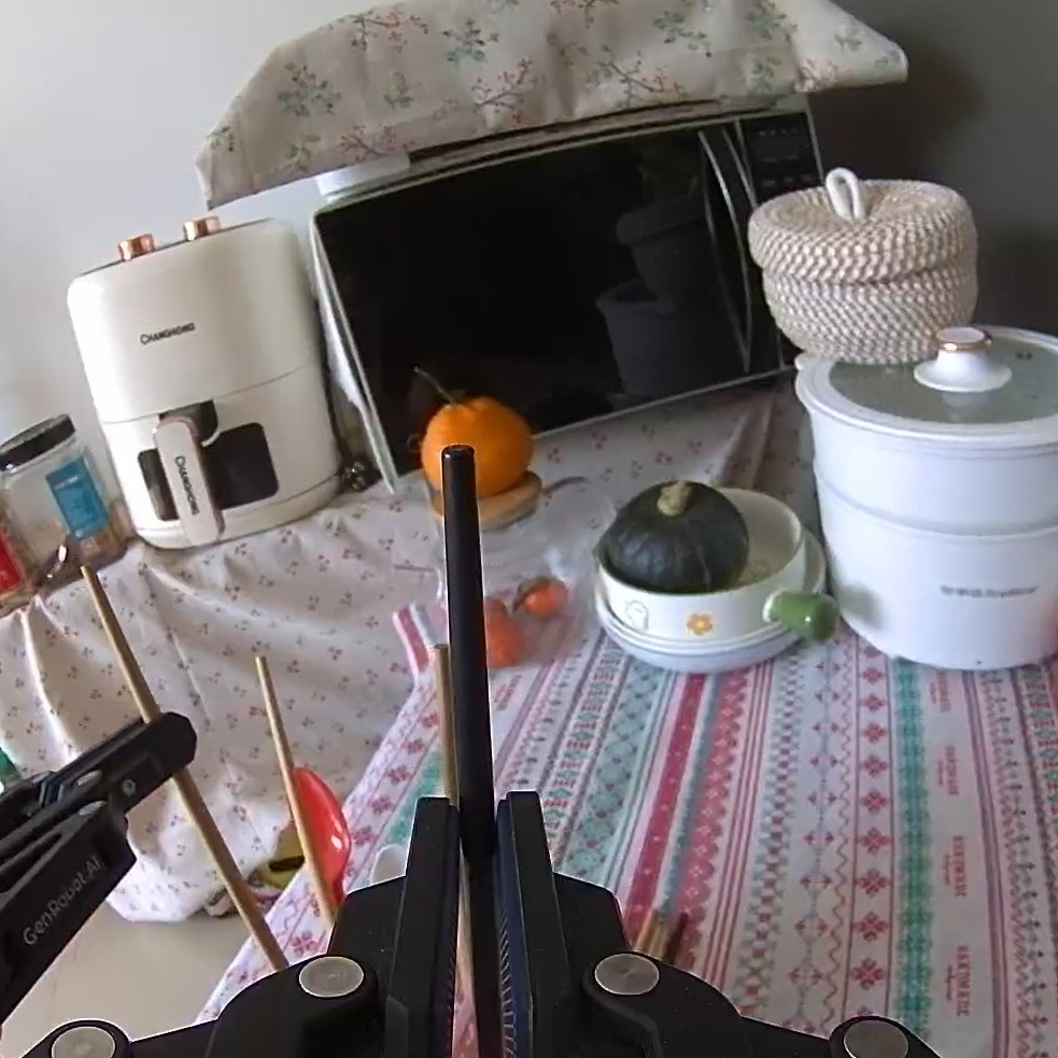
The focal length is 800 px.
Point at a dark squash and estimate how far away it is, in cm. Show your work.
Location: (680, 535)
Endpoints: (603, 537), (748, 537)
Span in pixels = 748 - 603 = 145 px
True span ≈ 10.5 cm
Distance from the camera = focal length * true span / span in pixels = 800 * 10.5 / 145 = 57.9 cm
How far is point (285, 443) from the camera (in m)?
0.740
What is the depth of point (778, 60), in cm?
53.0
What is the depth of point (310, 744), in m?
0.855
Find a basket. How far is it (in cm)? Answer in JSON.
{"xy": [865, 268], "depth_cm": 43.1}
